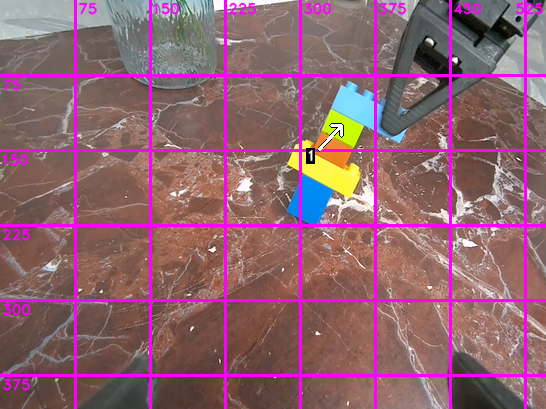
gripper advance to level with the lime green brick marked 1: 19 centimeters
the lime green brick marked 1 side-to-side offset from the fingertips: right: 3 centimeters
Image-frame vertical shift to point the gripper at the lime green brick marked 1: up
